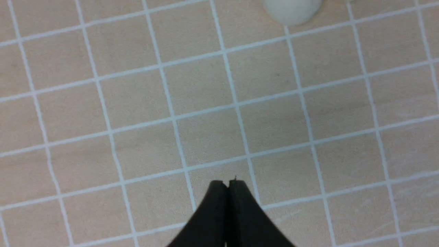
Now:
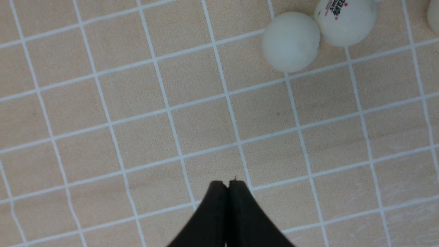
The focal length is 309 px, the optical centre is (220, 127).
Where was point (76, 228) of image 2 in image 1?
[55, 193]
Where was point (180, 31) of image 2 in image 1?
out of view
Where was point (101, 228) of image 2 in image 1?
[81, 195]
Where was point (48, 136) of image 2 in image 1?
[28, 89]
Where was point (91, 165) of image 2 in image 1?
[73, 124]
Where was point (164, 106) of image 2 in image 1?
[155, 62]
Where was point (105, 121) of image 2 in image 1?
[92, 76]
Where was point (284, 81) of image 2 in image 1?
[284, 40]
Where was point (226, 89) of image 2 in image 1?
[223, 45]
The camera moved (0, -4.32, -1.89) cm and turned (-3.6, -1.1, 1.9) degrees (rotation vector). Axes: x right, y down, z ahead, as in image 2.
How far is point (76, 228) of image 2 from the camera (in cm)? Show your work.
In image 1: (55, 193)
Lens distortion: small
Without the rotation = (55, 193) rotated by (3.6, 1.1, -1.9) degrees = (66, 178)
Shift in y = 178 - 228 = -50 px
Pixels from centre = 178 - 127 = 51 px
Depth = (focal length · move down - pixels from centre · move ahead) / shift = (309 · (-4.32) - 51 · (-1.89)) / (-50) = (-1334.88 - (-96.39)) / (-50) = -1238.49 / (-50) = 24.8 cm
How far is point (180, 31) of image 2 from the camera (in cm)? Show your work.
In image 1: out of view, so can't triangulate
Depth ≈ 23.5 cm
